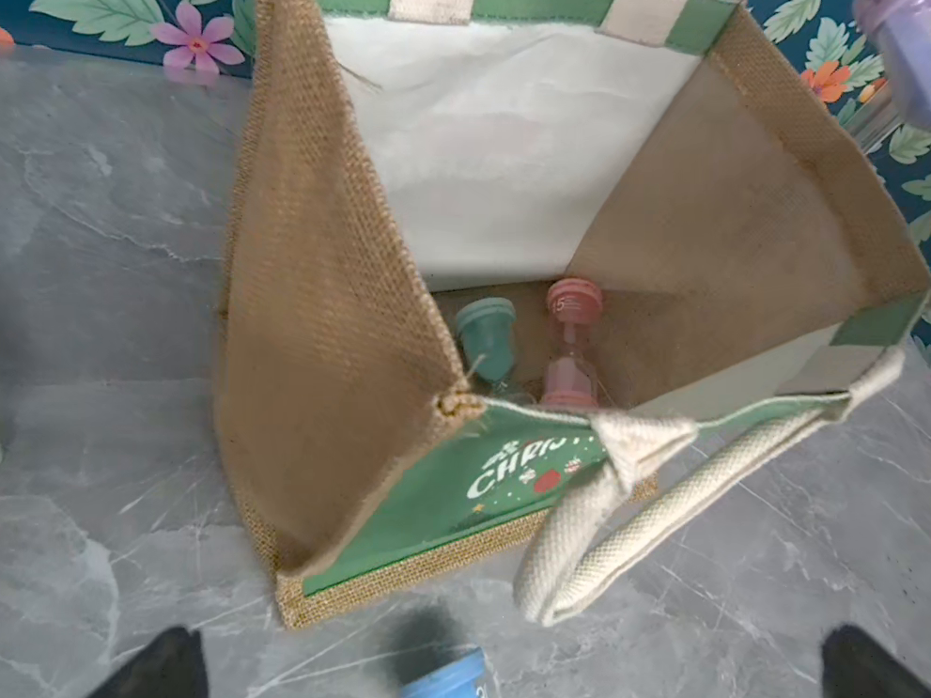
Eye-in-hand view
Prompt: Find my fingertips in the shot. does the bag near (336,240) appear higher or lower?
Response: higher

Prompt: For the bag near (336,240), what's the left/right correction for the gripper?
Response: 5.1 cm left

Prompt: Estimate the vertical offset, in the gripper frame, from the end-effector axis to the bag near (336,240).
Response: 2.4 cm up

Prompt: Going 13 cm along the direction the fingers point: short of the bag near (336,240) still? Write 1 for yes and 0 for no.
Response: 0

